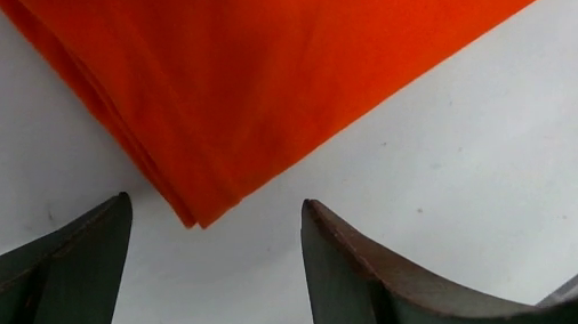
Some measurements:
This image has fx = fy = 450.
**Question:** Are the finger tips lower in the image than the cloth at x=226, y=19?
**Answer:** Yes.

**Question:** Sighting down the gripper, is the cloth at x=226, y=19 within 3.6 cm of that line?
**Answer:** No.

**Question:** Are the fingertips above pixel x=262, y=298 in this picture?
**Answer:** Yes.

